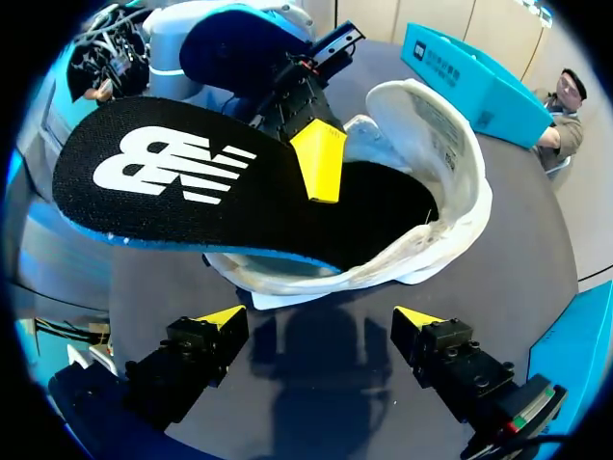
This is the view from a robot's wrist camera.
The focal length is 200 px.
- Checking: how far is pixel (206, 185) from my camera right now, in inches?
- Roughly 2.4in from the viewpoint.
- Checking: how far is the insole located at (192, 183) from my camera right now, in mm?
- 57mm, roughly.
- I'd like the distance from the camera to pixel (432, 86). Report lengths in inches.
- The camera is 12.5in from pixel (432, 86).
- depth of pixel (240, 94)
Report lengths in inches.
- I'd estimate 5.1in.
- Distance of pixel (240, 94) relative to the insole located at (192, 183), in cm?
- I'd say 12.0cm.
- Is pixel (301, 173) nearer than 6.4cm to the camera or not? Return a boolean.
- false
